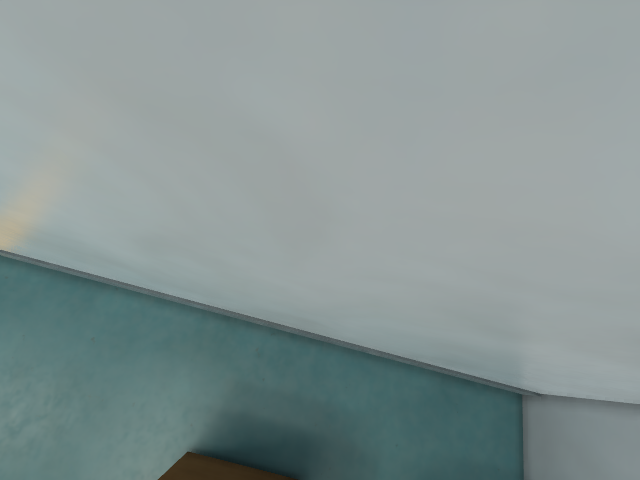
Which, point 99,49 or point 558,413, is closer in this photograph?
point 99,49

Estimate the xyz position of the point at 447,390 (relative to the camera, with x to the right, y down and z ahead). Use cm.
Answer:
(50.7, 59.8, 123.8)

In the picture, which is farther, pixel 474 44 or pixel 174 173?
pixel 174 173

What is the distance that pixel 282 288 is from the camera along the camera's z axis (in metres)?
0.624

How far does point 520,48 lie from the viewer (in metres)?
0.129

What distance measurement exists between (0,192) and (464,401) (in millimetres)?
1486

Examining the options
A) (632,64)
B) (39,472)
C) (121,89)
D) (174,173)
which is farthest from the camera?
(39,472)

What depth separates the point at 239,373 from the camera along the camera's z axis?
1.169m

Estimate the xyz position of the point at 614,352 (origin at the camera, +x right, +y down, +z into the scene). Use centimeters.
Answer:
(45.4, 17.3, 48.0)

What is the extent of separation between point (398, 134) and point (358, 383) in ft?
3.930

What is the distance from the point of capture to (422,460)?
1.136 meters

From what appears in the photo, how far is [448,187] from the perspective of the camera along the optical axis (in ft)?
0.721

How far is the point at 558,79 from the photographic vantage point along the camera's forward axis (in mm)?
136

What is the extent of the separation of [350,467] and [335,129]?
126.2cm

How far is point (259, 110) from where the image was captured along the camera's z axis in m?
0.196

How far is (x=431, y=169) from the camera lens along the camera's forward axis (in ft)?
0.679

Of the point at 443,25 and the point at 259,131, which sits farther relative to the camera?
the point at 259,131

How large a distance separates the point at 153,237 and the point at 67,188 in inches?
5.40

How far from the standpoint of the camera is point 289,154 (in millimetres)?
229

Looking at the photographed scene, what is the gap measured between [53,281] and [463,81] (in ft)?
5.079

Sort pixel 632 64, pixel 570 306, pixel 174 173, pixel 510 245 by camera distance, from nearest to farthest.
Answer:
pixel 632 64 < pixel 510 245 < pixel 174 173 < pixel 570 306

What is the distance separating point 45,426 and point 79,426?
10.5 cm

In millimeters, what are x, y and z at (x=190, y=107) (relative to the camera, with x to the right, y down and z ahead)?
(-87, -89, 208)
